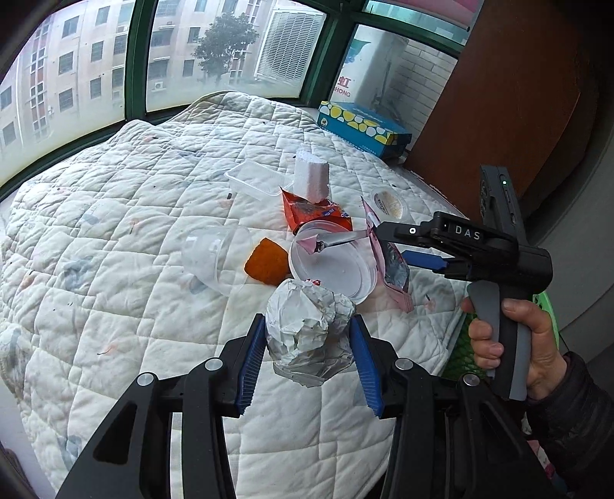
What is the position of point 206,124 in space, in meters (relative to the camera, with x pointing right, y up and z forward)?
(-0.233, 0.319, 0.449)

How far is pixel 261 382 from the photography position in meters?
0.174

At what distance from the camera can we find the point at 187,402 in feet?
0.179

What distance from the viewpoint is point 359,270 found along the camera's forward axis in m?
0.272

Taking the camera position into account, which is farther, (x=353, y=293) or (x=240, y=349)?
(x=353, y=293)

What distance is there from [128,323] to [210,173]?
0.838 ft

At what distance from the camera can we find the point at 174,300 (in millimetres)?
196

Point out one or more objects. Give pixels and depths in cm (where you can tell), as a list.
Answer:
- clear cup [215, 257]
- blue patterned tissue box [363, 127]: 50.2 cm
- crumpled white paper ball [309, 334]: 10.2 cm
- clear tray [253, 180]
- orange scrap [267, 261]: 22.8 cm
- shallow plastic bowl [330, 265]: 25.9 cm

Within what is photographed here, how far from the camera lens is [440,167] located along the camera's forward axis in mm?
497

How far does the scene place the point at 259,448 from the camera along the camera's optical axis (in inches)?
5.42

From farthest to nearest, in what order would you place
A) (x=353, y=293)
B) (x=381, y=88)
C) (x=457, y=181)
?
(x=381, y=88), (x=457, y=181), (x=353, y=293)

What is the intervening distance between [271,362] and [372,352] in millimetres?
128

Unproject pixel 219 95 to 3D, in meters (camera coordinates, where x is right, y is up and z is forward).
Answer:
(-0.229, 0.437, 0.480)

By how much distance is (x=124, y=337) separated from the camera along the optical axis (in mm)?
157

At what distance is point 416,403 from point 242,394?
5.5 centimetres

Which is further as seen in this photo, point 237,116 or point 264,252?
point 237,116

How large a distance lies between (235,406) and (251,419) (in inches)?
4.80

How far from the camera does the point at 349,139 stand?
0.551 m
